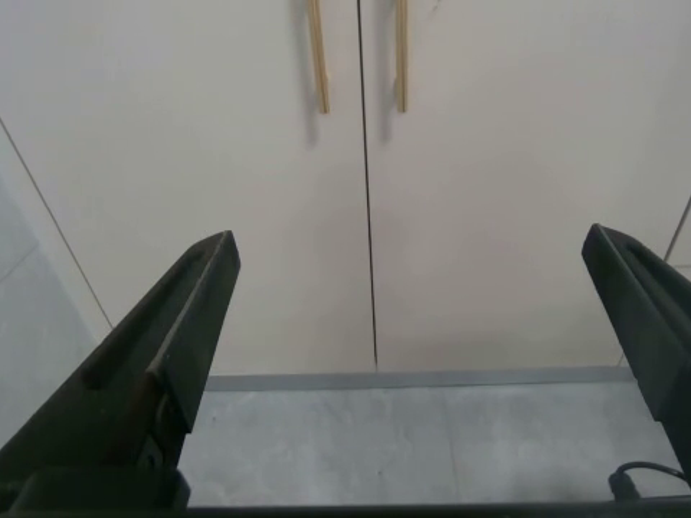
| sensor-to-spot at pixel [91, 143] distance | 558 mm |
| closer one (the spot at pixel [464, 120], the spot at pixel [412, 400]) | The spot at pixel [464, 120] |
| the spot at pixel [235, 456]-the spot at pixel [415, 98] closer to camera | The spot at pixel [415, 98] |
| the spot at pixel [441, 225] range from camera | 609 mm |
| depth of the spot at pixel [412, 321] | 718 mm |
